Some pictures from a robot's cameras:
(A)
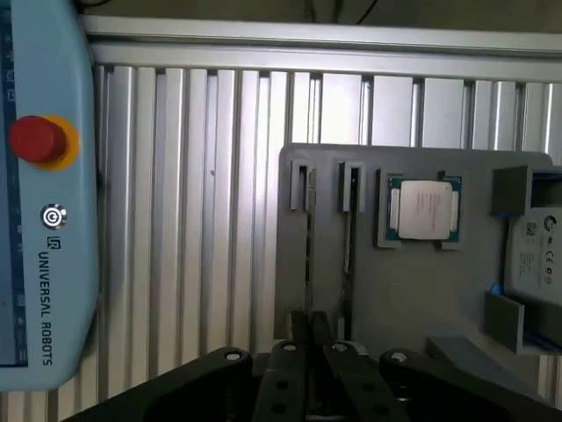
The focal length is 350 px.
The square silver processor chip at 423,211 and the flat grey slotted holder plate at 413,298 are 2.7 inches apart.
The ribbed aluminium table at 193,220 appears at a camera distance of 10.6 inches.
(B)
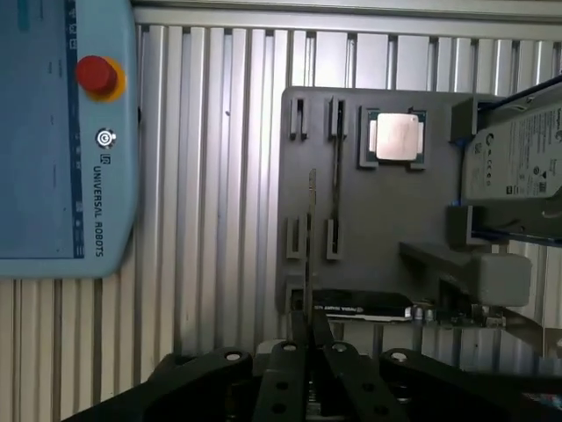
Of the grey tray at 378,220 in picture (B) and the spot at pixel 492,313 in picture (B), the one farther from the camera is the grey tray at 378,220 in picture (B).
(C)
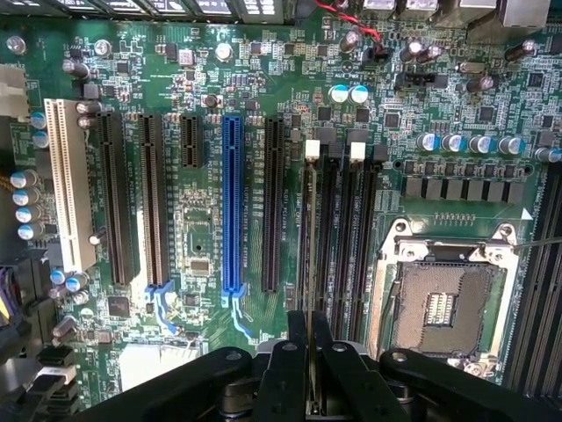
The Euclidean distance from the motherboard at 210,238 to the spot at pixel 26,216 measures 3.7 inches.
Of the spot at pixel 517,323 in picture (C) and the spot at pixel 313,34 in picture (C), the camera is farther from the spot at pixel 517,323 in picture (C).
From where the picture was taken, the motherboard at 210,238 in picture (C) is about 7.4 inches away.
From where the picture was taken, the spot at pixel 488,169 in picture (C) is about 6.8 inches away.
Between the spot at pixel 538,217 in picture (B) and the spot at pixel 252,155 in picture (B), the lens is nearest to the spot at pixel 538,217 in picture (B).
